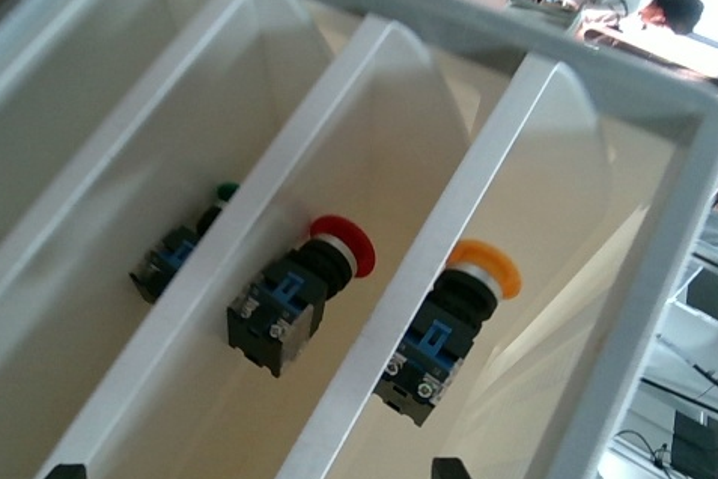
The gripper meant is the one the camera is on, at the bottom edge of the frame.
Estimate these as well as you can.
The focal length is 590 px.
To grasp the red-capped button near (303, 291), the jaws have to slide right.
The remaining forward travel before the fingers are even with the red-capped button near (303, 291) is 6.2 centimetres.
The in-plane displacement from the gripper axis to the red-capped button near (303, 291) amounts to 1.2 centimetres right and 4.3 centimetres up.
